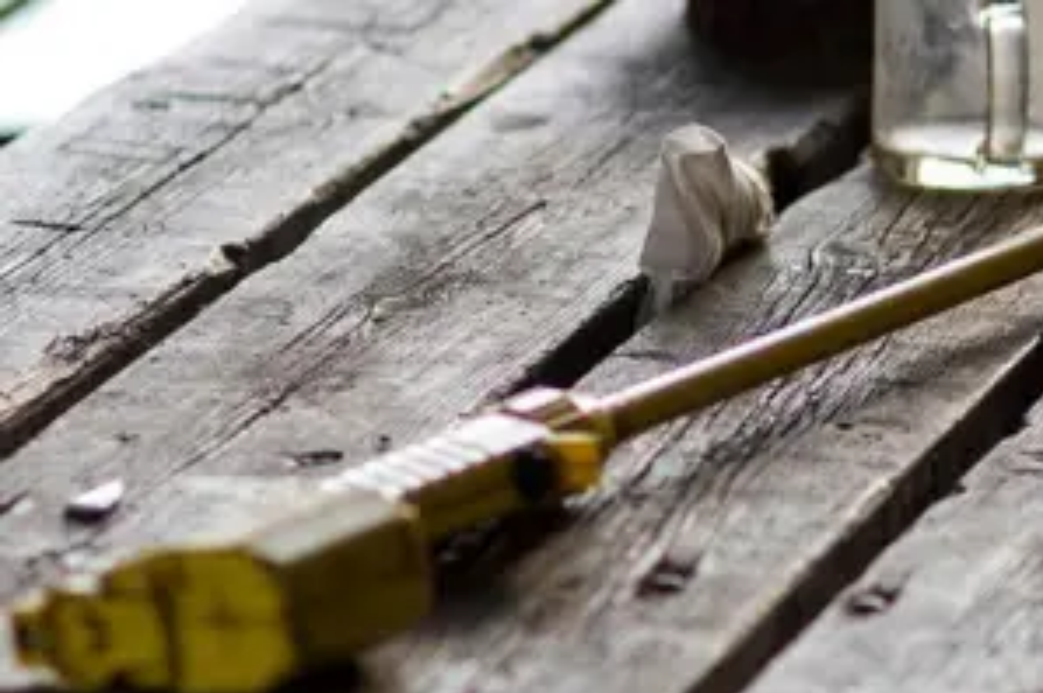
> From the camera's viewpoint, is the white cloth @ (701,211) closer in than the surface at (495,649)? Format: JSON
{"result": false}
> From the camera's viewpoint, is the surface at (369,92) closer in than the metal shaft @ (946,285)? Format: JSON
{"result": false}
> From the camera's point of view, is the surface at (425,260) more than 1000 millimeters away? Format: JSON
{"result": true}
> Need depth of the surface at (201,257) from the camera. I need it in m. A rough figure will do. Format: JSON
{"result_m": 2.18}
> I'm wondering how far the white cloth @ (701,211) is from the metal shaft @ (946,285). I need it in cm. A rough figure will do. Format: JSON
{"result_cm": 13}
